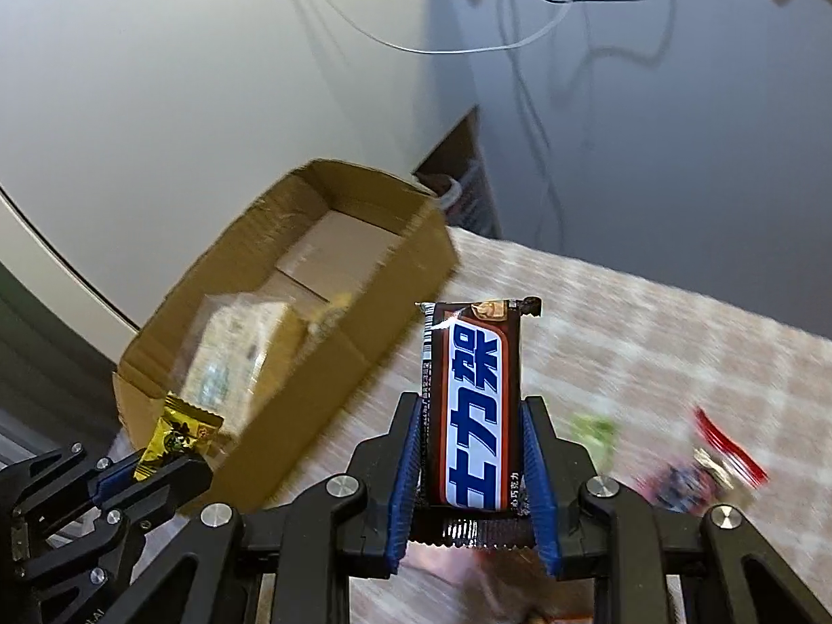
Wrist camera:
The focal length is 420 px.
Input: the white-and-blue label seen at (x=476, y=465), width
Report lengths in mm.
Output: ~15 mm
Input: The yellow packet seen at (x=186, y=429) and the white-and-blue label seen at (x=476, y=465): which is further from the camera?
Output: the yellow packet
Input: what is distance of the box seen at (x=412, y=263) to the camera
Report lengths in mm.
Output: ~251 mm
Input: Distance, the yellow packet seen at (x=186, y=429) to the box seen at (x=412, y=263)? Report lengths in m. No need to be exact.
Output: ~0.16 m
